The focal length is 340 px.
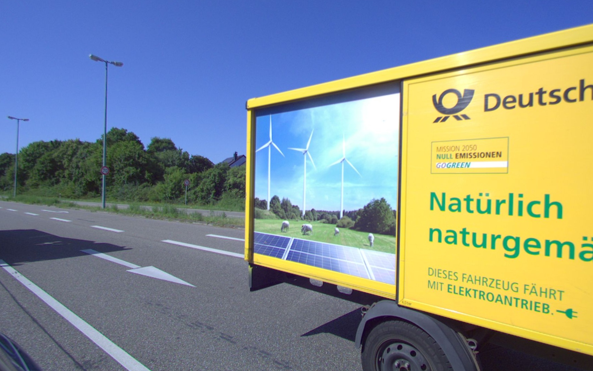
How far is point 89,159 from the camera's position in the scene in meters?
57.8

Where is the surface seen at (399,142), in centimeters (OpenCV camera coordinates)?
(67, -28, 226)

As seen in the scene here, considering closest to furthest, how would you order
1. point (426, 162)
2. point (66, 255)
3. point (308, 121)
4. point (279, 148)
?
point (426, 162) < point (308, 121) < point (279, 148) < point (66, 255)

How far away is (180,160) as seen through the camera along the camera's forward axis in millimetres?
66034

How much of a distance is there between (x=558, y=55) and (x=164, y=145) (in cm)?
7408

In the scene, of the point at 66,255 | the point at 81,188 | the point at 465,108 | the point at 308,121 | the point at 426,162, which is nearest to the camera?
the point at 465,108

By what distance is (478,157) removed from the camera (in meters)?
1.91

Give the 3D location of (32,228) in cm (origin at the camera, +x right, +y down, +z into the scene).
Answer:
(-1061, 166, 1374)

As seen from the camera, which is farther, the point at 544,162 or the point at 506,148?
the point at 506,148

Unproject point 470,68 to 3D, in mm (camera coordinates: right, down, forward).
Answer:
(976, -635, 1943)

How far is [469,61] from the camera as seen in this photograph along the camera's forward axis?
190 cm

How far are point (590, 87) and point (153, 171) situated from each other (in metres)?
62.6

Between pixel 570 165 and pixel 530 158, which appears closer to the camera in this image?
pixel 570 165

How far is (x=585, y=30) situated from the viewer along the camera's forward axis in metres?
1.57

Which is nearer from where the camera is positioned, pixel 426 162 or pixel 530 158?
pixel 530 158

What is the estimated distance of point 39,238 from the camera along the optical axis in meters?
10.7

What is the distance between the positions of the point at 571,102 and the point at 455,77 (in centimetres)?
56

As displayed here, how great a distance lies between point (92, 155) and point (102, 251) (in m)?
58.2

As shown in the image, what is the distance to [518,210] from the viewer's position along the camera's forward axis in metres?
1.78

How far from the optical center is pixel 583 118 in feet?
5.31

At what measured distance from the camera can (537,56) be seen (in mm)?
1713

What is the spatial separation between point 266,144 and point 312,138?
535 millimetres

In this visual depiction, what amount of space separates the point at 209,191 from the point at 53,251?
30.6m
